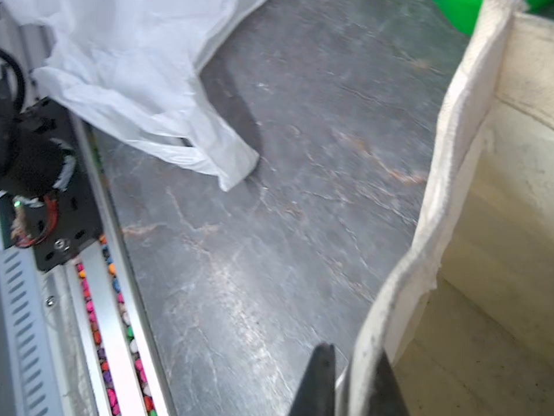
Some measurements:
Query: Tell me the distance from the viewpoint to the spot at pixel (186, 126). Use mm. A rough figure will do. Number only.
Result: 367
Query: The spot at pixel (52, 356) is how far from the spot at pixel (186, 126)? Use mm. A rough figure will do. Number only.
Result: 240
Query: which one is more distant the spot at pixel (38, 334) or the spot at pixel (324, 144)
Result: spot at pixel (38, 334)
